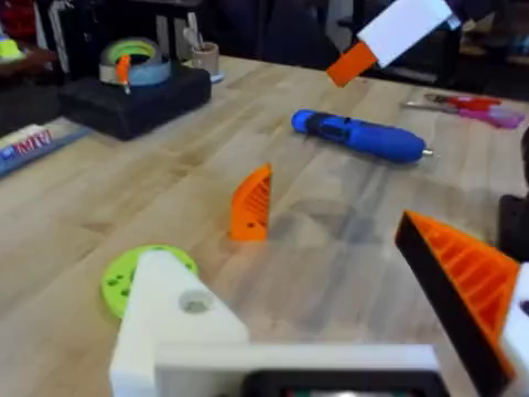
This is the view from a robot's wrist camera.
A grasp on the wedge requires a jaw opening of about 4.0 cm.
Straight-line distance, the bare white holder at x=170, y=320 to the blue screwdriver at x=360, y=135: 55.3 cm.
In this photo, of the wedge and the blue screwdriver, the more distant one is the blue screwdriver.
